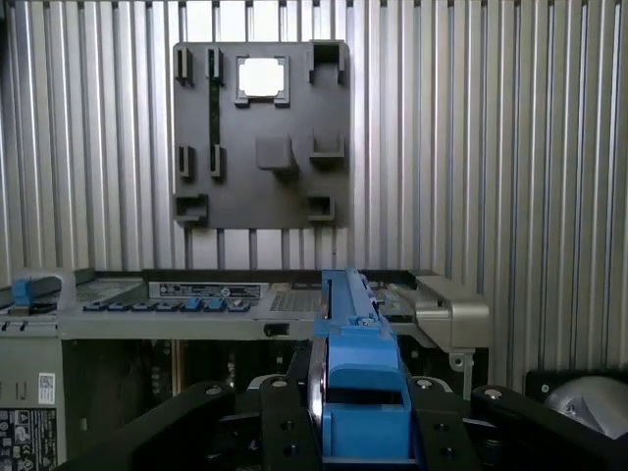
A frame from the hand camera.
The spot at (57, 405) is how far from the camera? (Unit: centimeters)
~30.8 cm
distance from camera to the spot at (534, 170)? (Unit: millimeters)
~465 mm
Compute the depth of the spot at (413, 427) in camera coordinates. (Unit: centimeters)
~9.0 cm
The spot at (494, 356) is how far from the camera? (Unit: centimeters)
~48.1 cm
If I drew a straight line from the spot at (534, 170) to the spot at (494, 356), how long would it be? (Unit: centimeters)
~23.7 cm
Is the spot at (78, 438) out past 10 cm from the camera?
yes
